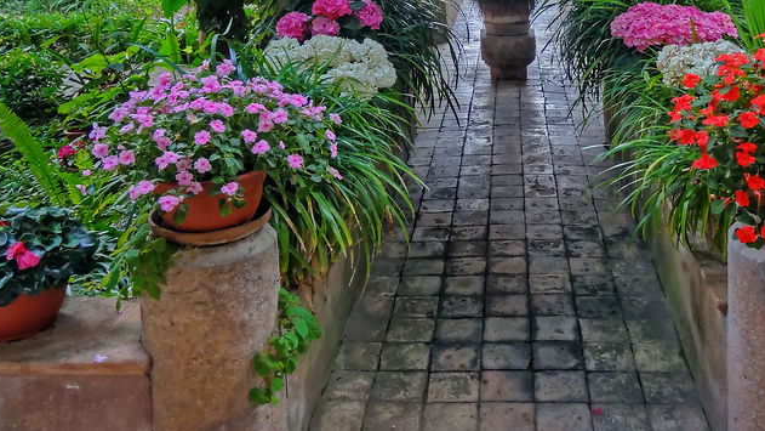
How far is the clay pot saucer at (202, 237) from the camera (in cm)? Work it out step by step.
Edges: (148, 224), (270, 218)
Real span ≈ 28.2 cm
Span in pixels = √((270 − 148)² + (224 − 218)²) = 122 px
Focal length ≈ 870 px
Depth = focal length × real span / span in pixels = 870 × 28.2 / 122 = 201.1 cm
